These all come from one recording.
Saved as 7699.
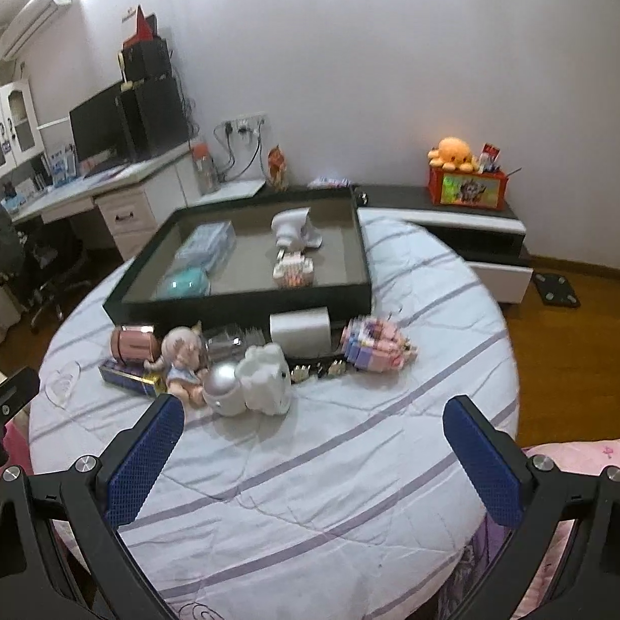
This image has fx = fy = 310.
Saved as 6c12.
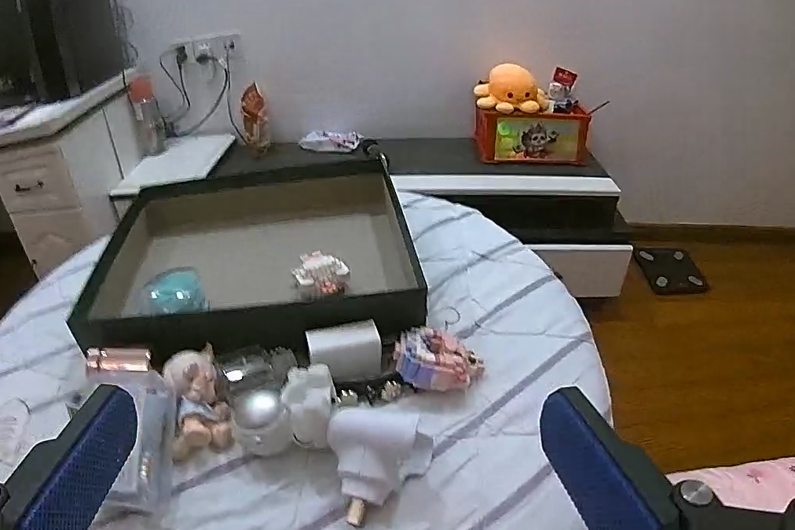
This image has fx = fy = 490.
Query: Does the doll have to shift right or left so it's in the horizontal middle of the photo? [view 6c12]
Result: right
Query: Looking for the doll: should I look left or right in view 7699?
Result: left
